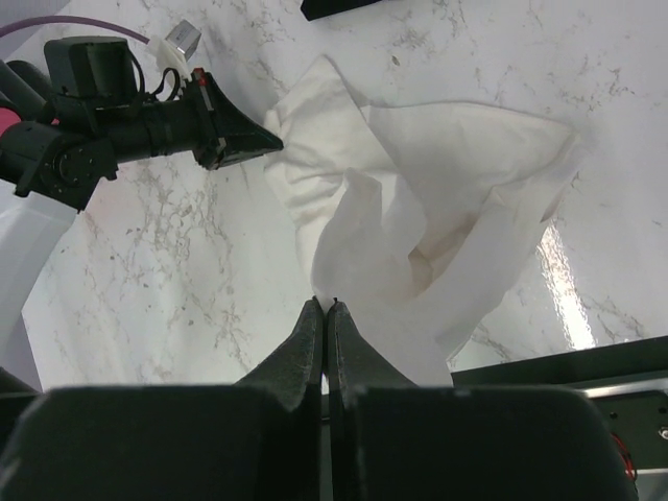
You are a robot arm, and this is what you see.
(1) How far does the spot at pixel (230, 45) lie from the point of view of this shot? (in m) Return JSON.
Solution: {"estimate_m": 0.548}
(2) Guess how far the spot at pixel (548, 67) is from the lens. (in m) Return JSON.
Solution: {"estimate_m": 0.401}
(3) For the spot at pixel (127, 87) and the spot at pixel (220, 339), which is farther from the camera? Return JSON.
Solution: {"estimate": "spot at pixel (220, 339)"}
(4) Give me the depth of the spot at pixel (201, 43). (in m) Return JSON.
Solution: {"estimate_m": 0.567}
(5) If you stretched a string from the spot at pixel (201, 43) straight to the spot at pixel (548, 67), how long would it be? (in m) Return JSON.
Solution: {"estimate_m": 0.444}
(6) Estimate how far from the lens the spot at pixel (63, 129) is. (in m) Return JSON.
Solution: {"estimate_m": 0.364}
